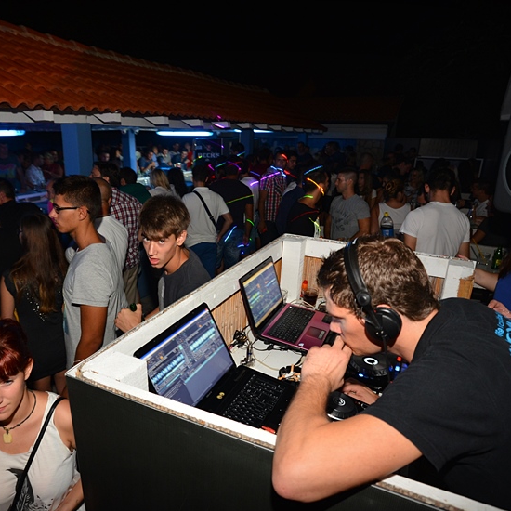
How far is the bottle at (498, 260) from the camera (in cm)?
345.6
